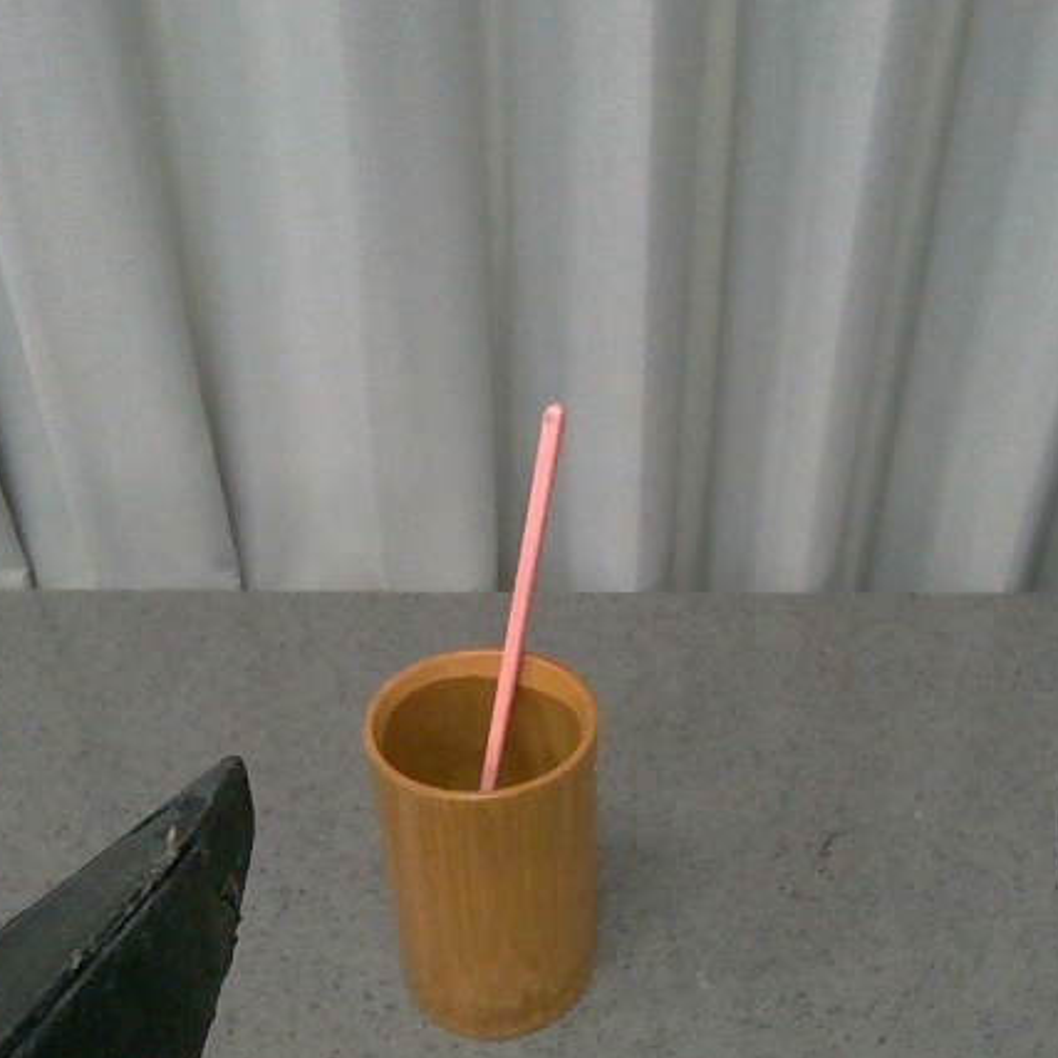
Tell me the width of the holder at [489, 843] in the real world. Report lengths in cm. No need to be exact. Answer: Around 8 centimetres, I'd say.
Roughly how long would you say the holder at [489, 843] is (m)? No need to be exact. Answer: 0.15 metres.
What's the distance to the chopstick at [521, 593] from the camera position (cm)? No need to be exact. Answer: Around 37 centimetres.
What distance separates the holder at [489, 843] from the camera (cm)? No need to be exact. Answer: That's 32 centimetres.
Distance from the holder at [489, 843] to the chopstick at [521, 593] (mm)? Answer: Looks like 93 millimetres.
